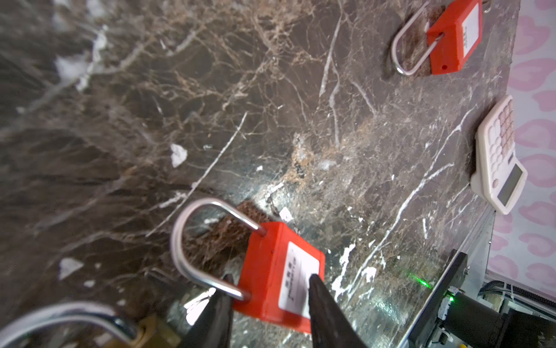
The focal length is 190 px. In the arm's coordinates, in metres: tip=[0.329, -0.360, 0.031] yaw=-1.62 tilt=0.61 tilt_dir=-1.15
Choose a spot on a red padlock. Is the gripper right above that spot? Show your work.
Red padlock: pixel (282, 260)
Where the gripper would land: (268, 286)
Gap right in the image ≈ 0.003 m
Gap up in the image ≈ 0.015 m
Image right, in the arm's axes = (cos(yaw), sin(yaw)) = (cos(-1.62), sin(-1.62)) = (-0.049, -0.999)
Image up, in the arm's axes = (-sin(yaw), cos(yaw)) = (0.999, -0.049)
Move = gap right × image right + gap up × image up = 0.003 × (-0.049, -0.999) + 0.015 × (0.999, -0.049) = (0.015, -0.004) m
Goal = tip + move = (0.329, -0.360) + (0.015, -0.004) = (0.344, -0.364) m
Distance to move = √(0.015² + (-0.004)²) = 0.016 m
Lined up (within 0.02 m)? 0.016 < 0.02, so yes
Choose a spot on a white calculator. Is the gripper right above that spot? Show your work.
White calculator: pixel (499, 178)
Where the gripper would land: (268, 286)
Gap right in the image ≈ 0.412 m
Gap up in the image ≈ 0.002 m
Image right, in the arm's axes = (cos(yaw), sin(yaw)) = (cos(-1.62), sin(-1.62)) = (-0.049, -0.999)
Image up, in the arm's axes = (-sin(yaw), cos(yaw)) = (0.999, -0.049)
Move = gap right × image right + gap up × image up = 0.412 × (-0.049, -0.999) + 0.002 × (0.999, -0.049) = (-0.018, -0.412) m
Goal = tip + move = (0.329, -0.360) + (-0.018, -0.412) = (0.311, -0.772) m
Distance to move = √((-0.018)² + (-0.412)²) = 0.412 m
Lined up (within 0.02 m)? 0.412 ≥ 0.02, so no
